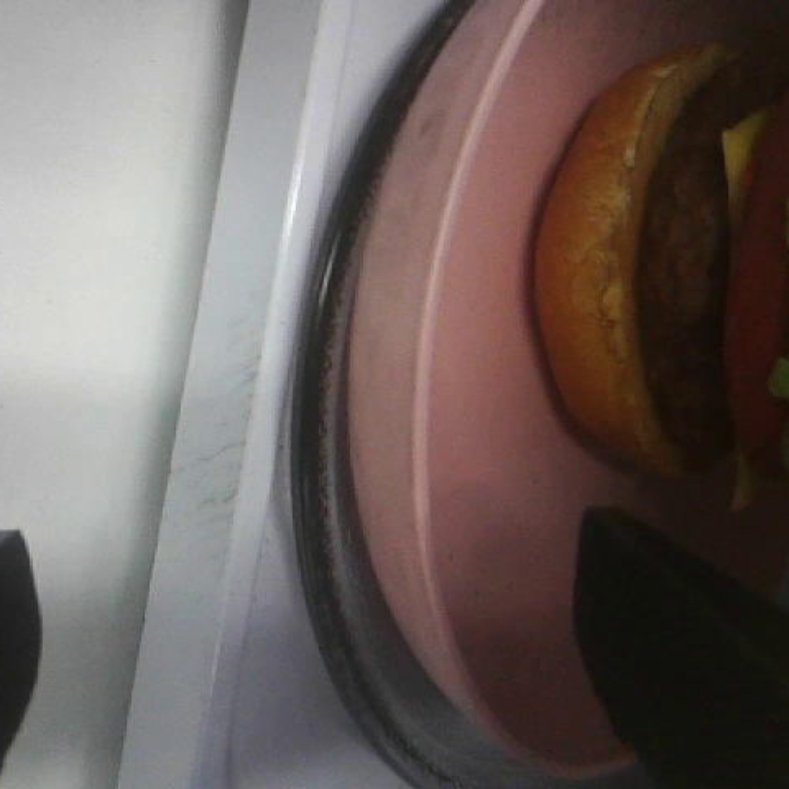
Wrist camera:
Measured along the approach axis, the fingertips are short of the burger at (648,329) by 6.6 cm.
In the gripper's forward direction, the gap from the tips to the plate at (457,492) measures 7.1 cm.
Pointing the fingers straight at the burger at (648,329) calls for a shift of 7.8 cm to the right and 1.5 cm up.
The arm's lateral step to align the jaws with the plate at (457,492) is 4.1 cm to the right.
